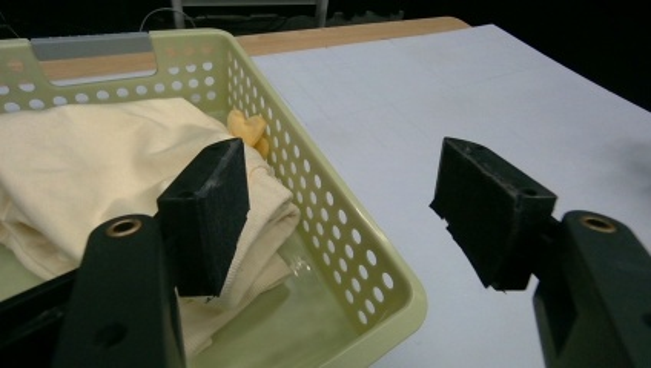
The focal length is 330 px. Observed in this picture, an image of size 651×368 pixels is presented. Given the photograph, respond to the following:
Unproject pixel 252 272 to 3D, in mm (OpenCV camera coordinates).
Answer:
(-44, 53, 200)

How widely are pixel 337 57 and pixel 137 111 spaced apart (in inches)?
11.86

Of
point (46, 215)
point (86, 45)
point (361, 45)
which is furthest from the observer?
point (361, 45)

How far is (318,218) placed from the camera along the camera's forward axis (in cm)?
22.4

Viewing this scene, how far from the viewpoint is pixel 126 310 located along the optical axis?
0.173 feet

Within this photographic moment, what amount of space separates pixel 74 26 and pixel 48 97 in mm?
1534

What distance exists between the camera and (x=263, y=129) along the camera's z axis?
25.8 cm

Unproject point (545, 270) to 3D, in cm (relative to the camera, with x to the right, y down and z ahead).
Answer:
(4.9, 1.9, 7.4)

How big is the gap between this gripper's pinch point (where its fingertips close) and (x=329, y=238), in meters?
0.117

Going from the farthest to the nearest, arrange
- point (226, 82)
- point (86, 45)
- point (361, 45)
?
1. point (361, 45)
2. point (226, 82)
3. point (86, 45)

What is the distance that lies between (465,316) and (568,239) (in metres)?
0.199

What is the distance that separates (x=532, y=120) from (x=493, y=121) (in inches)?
2.56

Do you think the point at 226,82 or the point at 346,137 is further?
the point at 346,137

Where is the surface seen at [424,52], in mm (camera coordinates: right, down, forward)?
(159, -213, 537)

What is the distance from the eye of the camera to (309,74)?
0.434 metres

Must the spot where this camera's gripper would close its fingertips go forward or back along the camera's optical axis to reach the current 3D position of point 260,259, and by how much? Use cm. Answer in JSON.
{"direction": "forward", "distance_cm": 10.0}

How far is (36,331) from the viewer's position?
0.198ft

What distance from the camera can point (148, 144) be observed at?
0.769 feet

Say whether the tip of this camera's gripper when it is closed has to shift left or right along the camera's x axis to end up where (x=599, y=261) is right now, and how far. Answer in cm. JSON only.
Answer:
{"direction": "right", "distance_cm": 4.6}

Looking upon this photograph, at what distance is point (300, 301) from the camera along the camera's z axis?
0.746 feet

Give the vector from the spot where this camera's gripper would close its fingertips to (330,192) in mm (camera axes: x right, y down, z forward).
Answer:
(-2, 9, 94)

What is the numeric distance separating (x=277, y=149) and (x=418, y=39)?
43.5 centimetres

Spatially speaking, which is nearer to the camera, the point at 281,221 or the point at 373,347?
the point at 373,347

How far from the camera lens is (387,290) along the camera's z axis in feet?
0.575

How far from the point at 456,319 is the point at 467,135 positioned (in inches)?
9.26

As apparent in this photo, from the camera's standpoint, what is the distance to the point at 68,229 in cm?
17.6

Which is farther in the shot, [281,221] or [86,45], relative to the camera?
[86,45]
